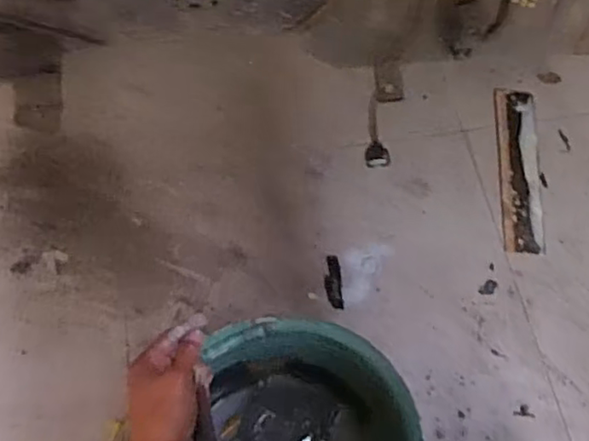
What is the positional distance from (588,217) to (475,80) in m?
0.320

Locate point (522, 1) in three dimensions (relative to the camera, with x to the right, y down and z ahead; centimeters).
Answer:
(22.4, -21.6, 62.0)

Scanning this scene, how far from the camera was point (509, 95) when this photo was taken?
112.9 cm

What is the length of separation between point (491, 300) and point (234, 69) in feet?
1.811

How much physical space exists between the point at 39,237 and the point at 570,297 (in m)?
0.825

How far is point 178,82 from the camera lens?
1.050m

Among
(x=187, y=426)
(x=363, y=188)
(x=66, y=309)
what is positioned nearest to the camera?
(x=187, y=426)

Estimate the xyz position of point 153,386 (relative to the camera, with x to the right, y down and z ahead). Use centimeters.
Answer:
(-11.8, 13.8, 53.3)

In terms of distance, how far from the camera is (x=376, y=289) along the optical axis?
0.961 meters

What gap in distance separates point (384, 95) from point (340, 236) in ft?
1.156

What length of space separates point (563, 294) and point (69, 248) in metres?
0.765

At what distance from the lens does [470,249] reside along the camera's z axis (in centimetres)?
99.2

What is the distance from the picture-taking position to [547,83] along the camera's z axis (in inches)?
44.84

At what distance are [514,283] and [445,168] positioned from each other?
0.745 ft

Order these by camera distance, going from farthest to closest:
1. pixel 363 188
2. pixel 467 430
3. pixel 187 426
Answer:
1. pixel 363 188
2. pixel 467 430
3. pixel 187 426

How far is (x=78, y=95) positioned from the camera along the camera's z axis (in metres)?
1.044

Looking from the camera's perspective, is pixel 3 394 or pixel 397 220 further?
pixel 397 220

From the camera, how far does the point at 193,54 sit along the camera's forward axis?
3.409ft

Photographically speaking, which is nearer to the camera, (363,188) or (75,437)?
(75,437)

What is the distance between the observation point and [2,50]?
0.785m

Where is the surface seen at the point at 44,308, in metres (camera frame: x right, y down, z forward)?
(-0.364, 0.130, 0.948)

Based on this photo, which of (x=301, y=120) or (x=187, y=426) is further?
(x=301, y=120)

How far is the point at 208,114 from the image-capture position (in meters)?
1.062
